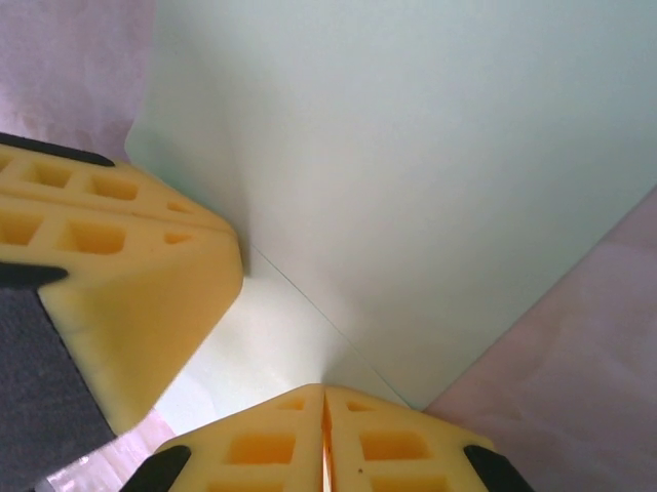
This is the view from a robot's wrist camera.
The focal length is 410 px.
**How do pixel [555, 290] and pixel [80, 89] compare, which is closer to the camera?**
pixel [555, 290]

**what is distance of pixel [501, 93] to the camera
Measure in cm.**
5.3 centimeters

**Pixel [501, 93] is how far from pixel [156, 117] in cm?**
7.7 centimeters

